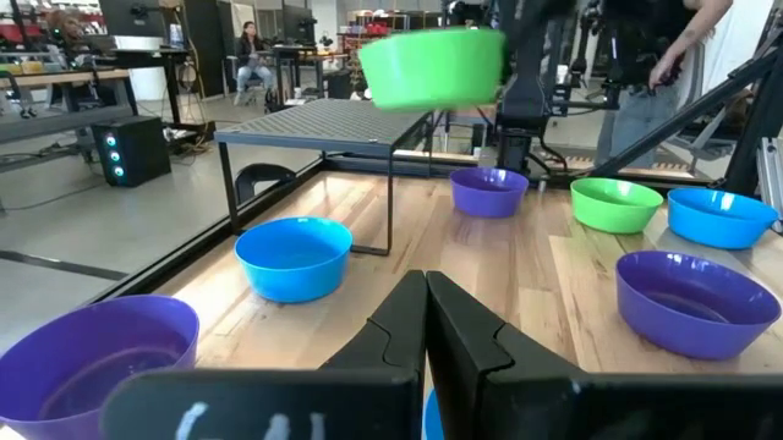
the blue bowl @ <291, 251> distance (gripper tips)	37.3 cm
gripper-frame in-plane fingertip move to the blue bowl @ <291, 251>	13.0 cm left / 13.2 cm down
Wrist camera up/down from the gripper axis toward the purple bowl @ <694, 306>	down
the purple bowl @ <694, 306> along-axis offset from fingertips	23.8 cm
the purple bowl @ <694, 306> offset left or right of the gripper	28.3 cm right
